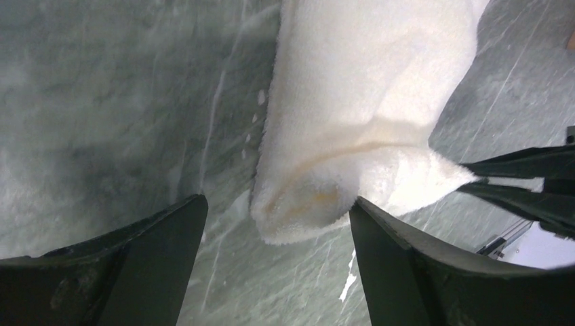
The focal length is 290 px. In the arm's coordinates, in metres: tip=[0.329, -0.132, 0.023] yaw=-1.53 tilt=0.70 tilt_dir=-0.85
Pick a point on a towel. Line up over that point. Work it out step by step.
Towel: at (376, 56)
Spot straight below the gripper: (262, 187)
Gap right in the image: about 0.065 m
Gap up in the image: about 0.065 m
Image right, in the arm's axes = (cos(yaw), sin(yaw)) = (cos(-1.53), sin(-1.53)) = (0.041, -0.999)
Image up, in the arm's axes = (-sin(yaw), cos(yaw)) = (0.999, 0.041)
Move = gap right * image right + gap up * image up = 0.065 * (0.041, -0.999) + 0.065 * (0.999, 0.041) = (0.068, -0.062) m
Goal = tip + move = (0.329, -0.132) + (0.068, -0.062) = (0.397, -0.194) m
Distance to move = sqrt(0.068^2 + (-0.062)^2) = 0.092 m
Lined up before the move (within 0.02 m)? 0.092 >= 0.02, so no
